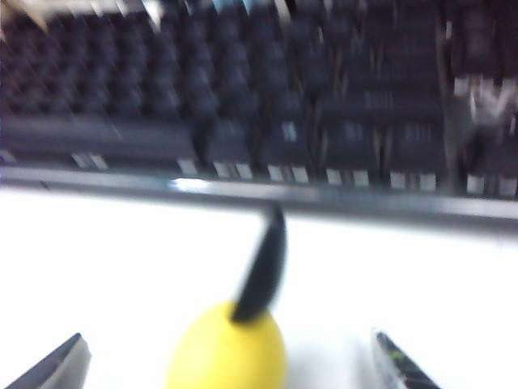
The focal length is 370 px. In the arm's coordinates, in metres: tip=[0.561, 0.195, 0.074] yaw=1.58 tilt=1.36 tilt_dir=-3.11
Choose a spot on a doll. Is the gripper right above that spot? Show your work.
Doll: pixel (228, 348)
Where the gripper would land: (229, 336)
Gap right in the picture: about 0.004 m
Gap up in the picture: about -0.010 m
Picture right, in the arm's axes = (cos(yaw), sin(yaw)) = (cos(1.58), sin(1.58)) = (-0.009, 1.000)
Picture up, in the arm's axes = (-sin(yaw), cos(yaw)) = (-1.000, -0.009)
Move = gap right * picture right + gap up * picture up = 0.004 * (-0.009, 1.000) + (-0.010) * (-1.000, -0.009) = (0.010, 0.004) m
Goal = tip + move = (0.561, 0.195) + (0.010, 0.004) = (0.571, 0.199) m
Length of the move = sqrt(0.010^2 + 0.004^2) = 0.011 m
Lined up (within 0.02 m)? 0.011 < 0.02, so yes
